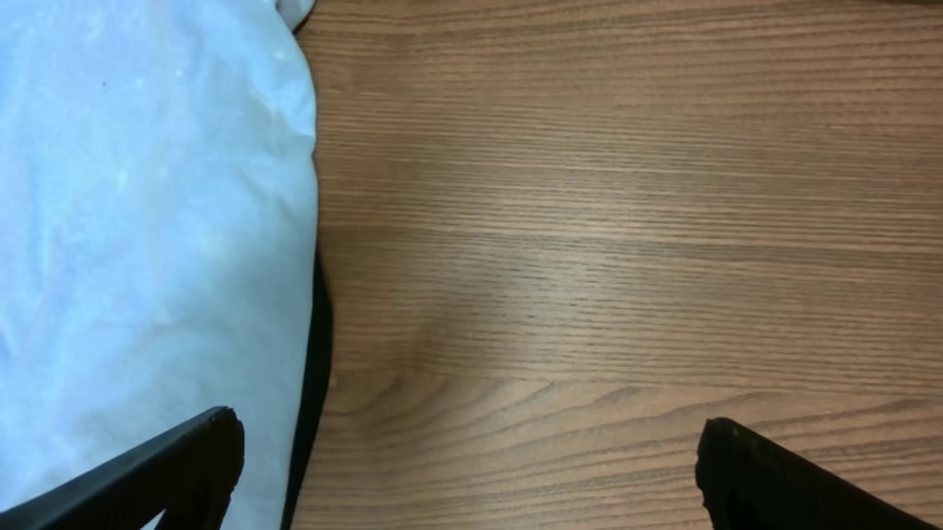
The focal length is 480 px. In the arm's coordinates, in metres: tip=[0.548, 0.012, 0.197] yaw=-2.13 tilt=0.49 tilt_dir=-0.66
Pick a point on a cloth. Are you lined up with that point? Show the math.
Cloth: pixel (158, 189)
Where the gripper would land: (452, 332)
Offset right in the image ~ -0.163 m
Offset up in the image ~ 0.080 m
Image right, in the arm's axes = (cos(yaw), sin(yaw)) = (cos(-2.13), sin(-2.13)) = (-0.531, -0.848)
Image up, in the arm's axes = (-sin(yaw), cos(yaw)) = (0.848, -0.531)
Move = offset right * image right + offset up * image up = -0.163 * (-0.531, -0.848) + 0.080 * (0.848, -0.531) = (0.154, 0.096) m
Target = tip + move = (0.548, 0.012) + (0.154, 0.096) = (0.702, 0.108) m
Length of the move = sqrt(0.154**2 + 0.096**2) = 0.181 m
Lined up (within 0.02 m)? 0.181 >= 0.02, so no
